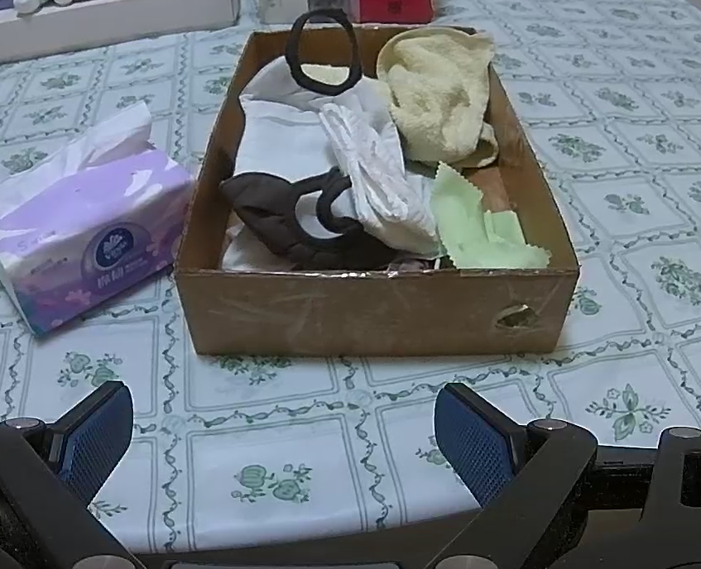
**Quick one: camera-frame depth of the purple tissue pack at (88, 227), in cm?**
33.8 centimeters

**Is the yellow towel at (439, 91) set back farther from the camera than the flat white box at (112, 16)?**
nope

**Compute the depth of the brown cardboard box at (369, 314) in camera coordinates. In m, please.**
0.325 meters

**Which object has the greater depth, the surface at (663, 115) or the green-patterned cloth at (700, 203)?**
the surface at (663, 115)

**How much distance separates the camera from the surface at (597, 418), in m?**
0.321 meters

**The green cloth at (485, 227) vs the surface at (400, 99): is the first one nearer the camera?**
yep

